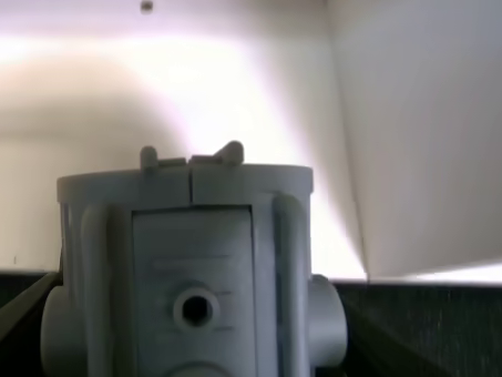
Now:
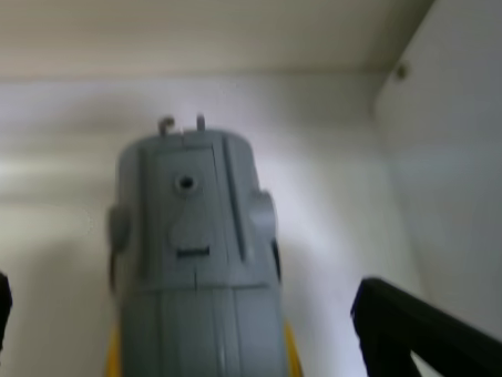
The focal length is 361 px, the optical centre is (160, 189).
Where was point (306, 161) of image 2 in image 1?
[266, 38]
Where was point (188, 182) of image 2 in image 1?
moved
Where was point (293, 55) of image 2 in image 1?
out of view
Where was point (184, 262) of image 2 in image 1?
moved
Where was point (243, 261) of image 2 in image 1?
moved
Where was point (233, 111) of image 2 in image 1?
out of view
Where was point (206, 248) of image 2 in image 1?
moved
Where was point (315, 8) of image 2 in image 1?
out of view
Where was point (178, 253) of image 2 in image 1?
moved
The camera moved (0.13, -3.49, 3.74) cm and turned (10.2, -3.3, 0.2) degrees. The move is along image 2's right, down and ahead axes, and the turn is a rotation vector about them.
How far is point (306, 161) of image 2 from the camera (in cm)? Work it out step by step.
Same point in image 1: (266, 38)
Lens distortion: small
With the camera's turn undone = (266, 38) rotated by (-10.2, 3.3, -0.2) degrees = (282, 107)
Parallax in y = 107 − 161 = -54 px
Pixels from centre = 107 − 189 = -82 px
Depth = (focal length × move down − pixels from centre × move ahead) ÷ parallax = (361 × (-3.49) − (-82) × 3.74) ÷ (-54) = (-1259.89 − (-306.68)) ÷ (-54) = -953.21 ÷ (-54) = 17.7 cm
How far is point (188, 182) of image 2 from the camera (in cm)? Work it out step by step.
Same point in image 1: it moved, so can't triangulate
Estimated depth ≈ 9.8 cm
